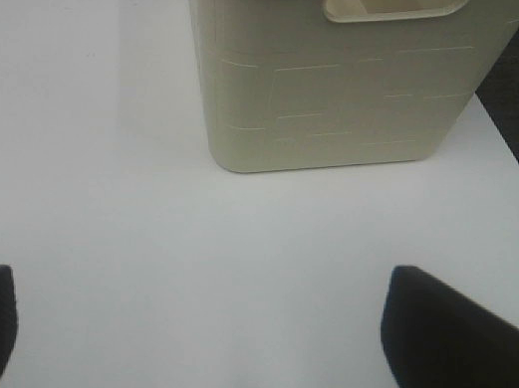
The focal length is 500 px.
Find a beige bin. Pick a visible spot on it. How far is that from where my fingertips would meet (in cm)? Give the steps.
Where the fingertips would meet: pixel (201, 302), depth ≈ 12.0 cm
Beige bin: pixel (330, 71), depth ≈ 35.2 cm
Ahead = object depth − fingertip depth = 35.2 − 12.0 = 23.2 cm
Right of the fingertips ≈ 9.1 cm
Down from the fingertips ≈ -10.3 cm
Total distance = √(ahead² + right² + down²) = √(23.2² + 9.1² + (-10.3)²) = 27.0 cm
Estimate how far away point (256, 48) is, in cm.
32.9
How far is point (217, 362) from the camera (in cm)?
34.7
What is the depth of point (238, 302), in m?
0.38
